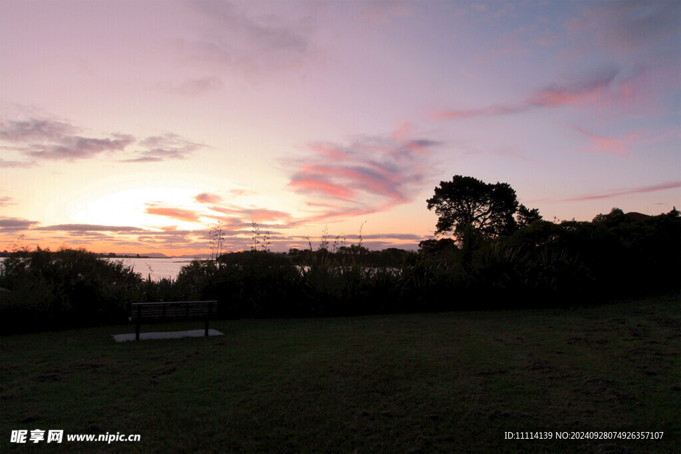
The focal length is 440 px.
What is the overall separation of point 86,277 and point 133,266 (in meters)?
2.26

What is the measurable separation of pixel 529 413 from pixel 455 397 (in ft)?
2.31

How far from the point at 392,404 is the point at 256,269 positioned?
824 centimetres

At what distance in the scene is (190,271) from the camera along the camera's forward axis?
1235 centimetres

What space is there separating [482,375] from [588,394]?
1125 mm

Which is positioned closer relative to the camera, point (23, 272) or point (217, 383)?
point (217, 383)

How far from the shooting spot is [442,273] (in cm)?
1345

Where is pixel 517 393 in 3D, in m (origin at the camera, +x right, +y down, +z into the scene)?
(1.86, 1.75, 4.68)

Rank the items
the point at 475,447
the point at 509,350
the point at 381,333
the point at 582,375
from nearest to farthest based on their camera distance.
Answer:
the point at 475,447 → the point at 582,375 → the point at 509,350 → the point at 381,333

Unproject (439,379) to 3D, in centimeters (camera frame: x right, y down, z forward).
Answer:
(116, 177, 516)

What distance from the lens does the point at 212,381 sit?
5.09 metres

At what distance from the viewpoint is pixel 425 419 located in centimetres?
397

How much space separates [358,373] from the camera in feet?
17.7

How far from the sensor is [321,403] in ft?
14.3

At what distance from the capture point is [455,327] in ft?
30.3

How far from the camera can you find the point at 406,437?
3.64 m

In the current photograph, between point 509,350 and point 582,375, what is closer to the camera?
point 582,375

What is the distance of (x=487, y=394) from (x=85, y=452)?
145 inches

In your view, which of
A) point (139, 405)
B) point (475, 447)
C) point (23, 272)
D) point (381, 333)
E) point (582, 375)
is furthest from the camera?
point (23, 272)

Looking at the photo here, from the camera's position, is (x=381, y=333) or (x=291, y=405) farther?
(x=381, y=333)

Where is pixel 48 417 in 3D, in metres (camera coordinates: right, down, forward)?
(-2.59, 1.69, 3.95)

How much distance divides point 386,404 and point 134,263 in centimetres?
1136

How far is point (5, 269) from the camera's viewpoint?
11.0 metres
